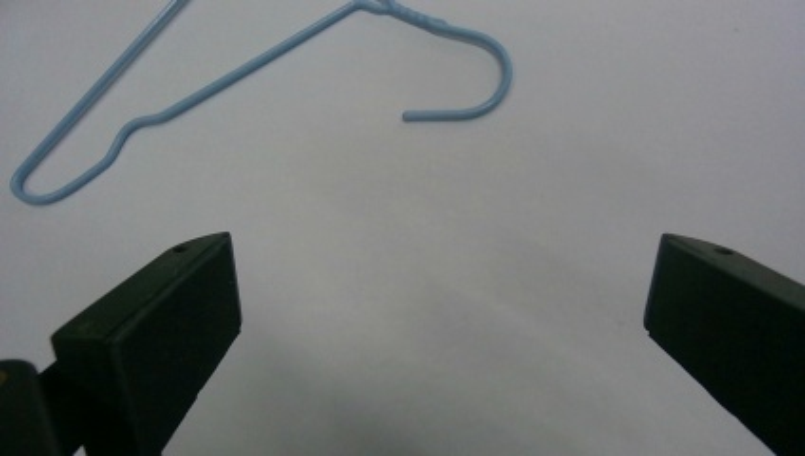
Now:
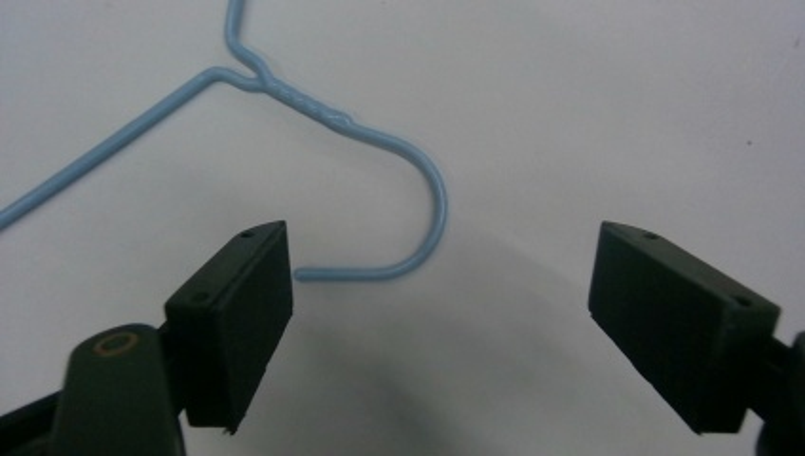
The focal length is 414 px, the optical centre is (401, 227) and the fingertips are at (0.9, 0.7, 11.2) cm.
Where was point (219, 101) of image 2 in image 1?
[357, 22]
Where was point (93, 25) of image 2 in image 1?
out of view
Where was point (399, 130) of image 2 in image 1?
[479, 30]
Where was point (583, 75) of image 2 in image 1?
out of view
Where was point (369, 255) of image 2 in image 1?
[456, 103]
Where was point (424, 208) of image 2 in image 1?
[496, 74]
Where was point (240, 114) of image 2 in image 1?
[371, 27]
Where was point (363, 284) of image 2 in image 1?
[451, 123]
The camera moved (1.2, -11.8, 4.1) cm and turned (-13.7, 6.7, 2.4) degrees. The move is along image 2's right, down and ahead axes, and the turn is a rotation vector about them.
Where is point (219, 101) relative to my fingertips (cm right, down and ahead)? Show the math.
In image 1: (357, 22)
Lens distortion: small
Corrected for the turn = (357, 22) rotated by (13.7, -6.7, -2.4) degrees = (282, -124)
Parallax in y = -124 − 101 = -225 px
Pixels from centre = -124 − 227 = -351 px
Depth = (focal length × move down − pixels from centre × move ahead) ÷ parallax = (414 × (-11.8) − (-351) × 4.1) ÷ (-225) = (-4885.2 − (-1439.1)) ÷ (-225) = -3446.1 ÷ (-225) = 15.3 cm
Right of the camera = (x − centre x) × depth ÷ focal length = (219 − 401) × 15.3 ÷ 414 = -6.7 cm
Down from the camera = (y − centre y) × depth ÷ focal length = (101 − 227) × 15.3 ÷ 414 = -4.7 cm
From the fingertips = (right, down, depth) − fingertips = (-6.7, -4.7, 15.3) − (0.9, 0.7, 11.2) = (-7.6, -5.4, 4.1) cm
Between the fingers? no
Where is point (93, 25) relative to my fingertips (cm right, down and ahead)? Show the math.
In image 1: out of view, so can't triangulate
Depth by eye ≈ 15.3 cm
Right of the camera = (x − centre x) × depth ÷ focal length = (93 − 401) × 15.3 ÷ 414 = -11.4 cm
Down from the camera = (y − centre y) × depth ÷ focal length = (25 − 227) × 15.3 ÷ 414 = -7.5 cm
From the fingertips = (right, down, depth) − fingertips = (-11.4, -7.5, 15.3) − (0.9, 0.7, 11.2) = (-12.3, -8.2, 4.1) cm
Between the fingers? no
